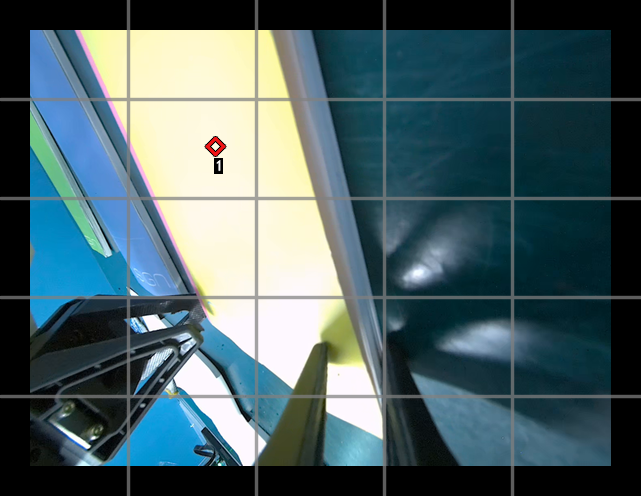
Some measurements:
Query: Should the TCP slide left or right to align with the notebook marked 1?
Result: left
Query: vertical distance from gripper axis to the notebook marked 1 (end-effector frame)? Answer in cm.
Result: up by 6.6
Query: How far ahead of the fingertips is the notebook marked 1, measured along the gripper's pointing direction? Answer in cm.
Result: 2.4
